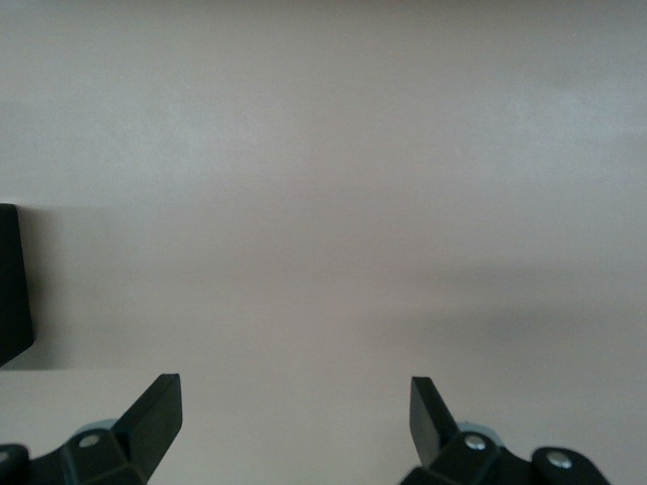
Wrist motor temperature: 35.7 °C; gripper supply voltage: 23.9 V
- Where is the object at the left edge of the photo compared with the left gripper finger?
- It is above the left gripper finger in the photo.
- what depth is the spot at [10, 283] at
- Approximately 0.546 m.
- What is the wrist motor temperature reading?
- 35.7 °C
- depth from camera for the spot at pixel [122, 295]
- Approximately 0.588 m.
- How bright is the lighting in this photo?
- Fairly dim and soft.
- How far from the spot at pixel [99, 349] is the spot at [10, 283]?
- Approximately 0.153 m.
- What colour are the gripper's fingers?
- The gripper's fingers are black.
